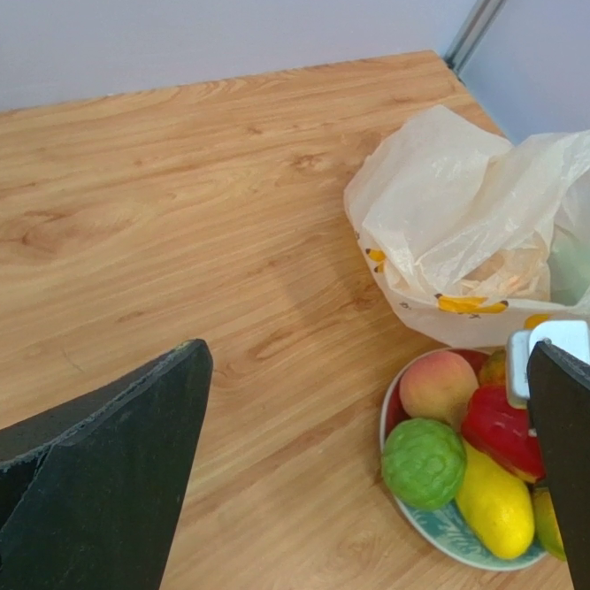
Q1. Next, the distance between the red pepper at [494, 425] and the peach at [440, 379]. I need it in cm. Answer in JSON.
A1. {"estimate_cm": 7}

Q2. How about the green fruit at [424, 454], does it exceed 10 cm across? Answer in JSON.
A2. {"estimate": false}

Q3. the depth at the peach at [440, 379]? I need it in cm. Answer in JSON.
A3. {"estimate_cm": 51}

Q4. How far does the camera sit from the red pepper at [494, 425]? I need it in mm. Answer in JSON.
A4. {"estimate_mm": 450}

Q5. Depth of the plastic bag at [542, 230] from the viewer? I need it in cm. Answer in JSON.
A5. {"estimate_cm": 54}

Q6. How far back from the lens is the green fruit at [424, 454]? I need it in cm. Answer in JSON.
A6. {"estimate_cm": 47}

